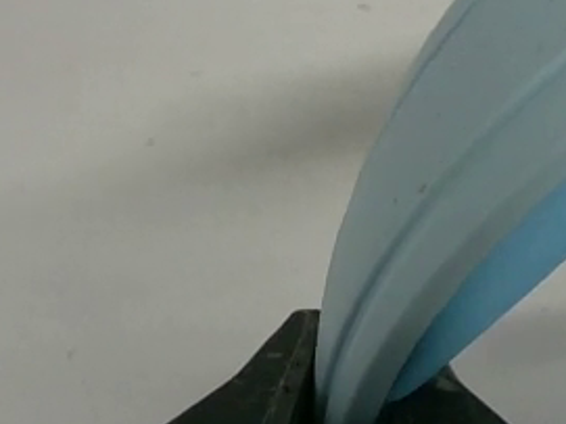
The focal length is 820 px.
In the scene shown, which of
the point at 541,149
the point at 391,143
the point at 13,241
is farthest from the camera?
the point at 13,241

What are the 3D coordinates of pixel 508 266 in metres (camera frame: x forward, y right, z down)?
(0.086, 0.024, 0.006)

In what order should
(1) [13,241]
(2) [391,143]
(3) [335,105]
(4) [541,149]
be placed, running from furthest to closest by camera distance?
(1) [13,241]
(3) [335,105]
(2) [391,143]
(4) [541,149]

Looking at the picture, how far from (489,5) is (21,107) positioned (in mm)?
385

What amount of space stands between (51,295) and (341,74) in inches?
7.60

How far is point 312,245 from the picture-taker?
409 mm

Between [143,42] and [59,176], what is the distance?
0.271ft

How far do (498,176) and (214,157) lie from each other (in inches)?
13.50

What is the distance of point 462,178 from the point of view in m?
0.085

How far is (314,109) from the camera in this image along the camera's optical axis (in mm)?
405

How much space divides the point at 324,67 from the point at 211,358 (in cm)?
15.9

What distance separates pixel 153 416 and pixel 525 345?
19.7 cm

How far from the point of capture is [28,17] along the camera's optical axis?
17.29 inches

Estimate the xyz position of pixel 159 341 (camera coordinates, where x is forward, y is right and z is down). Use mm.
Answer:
(432, -64, 67)

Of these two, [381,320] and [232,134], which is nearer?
[381,320]

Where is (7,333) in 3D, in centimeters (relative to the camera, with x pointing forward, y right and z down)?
(45.3, -14.8, 6.5)

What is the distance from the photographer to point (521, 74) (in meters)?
0.082

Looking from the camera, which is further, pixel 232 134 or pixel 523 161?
pixel 232 134

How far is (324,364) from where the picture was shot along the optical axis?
0.108 meters

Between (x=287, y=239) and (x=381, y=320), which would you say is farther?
(x=287, y=239)

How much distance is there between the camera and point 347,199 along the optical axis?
1.326 feet

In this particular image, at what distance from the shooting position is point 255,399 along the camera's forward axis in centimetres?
10.0

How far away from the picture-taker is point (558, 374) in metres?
0.382
